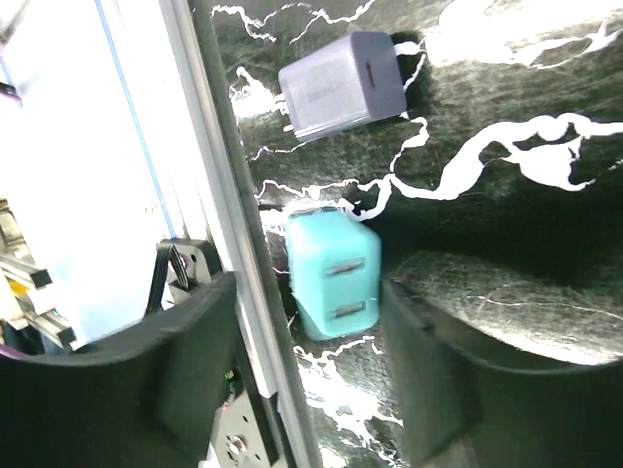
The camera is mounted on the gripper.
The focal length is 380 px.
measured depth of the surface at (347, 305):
14.9 centimetres.
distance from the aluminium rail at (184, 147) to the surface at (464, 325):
20.3 centimetres.
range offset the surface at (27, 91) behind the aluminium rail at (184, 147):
13.3 centimetres.
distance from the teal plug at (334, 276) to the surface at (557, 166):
8.2 centimetres.
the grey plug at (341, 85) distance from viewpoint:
12.2 centimetres.
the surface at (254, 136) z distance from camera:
19.7 centimetres.
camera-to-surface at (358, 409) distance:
22.2 centimetres.
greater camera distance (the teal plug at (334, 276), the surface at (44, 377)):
The teal plug at (334, 276).
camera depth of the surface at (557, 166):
11.7 centimetres.
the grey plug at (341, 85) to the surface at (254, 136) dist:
8.4 centimetres.
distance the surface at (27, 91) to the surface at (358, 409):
42.3 centimetres.
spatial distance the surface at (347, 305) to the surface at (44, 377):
11.3 centimetres.
